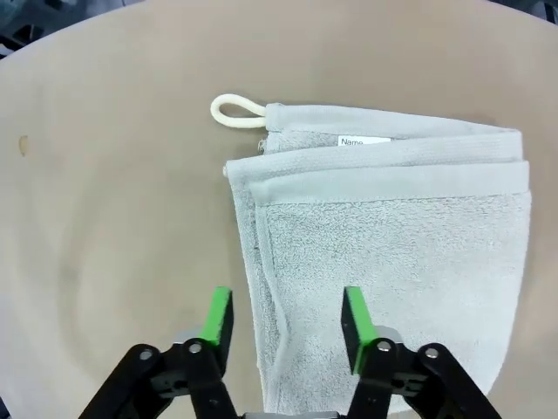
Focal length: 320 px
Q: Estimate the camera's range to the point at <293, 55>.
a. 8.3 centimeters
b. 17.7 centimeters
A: b.
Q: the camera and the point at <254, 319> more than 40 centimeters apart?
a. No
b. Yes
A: a.
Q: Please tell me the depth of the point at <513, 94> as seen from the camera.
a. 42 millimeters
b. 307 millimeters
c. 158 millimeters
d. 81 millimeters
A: c.
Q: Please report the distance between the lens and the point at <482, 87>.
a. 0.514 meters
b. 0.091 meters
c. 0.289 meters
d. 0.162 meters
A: d.
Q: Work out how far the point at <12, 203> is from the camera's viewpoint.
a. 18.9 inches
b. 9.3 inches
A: b.
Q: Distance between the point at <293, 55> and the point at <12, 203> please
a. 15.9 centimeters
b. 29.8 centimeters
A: b.
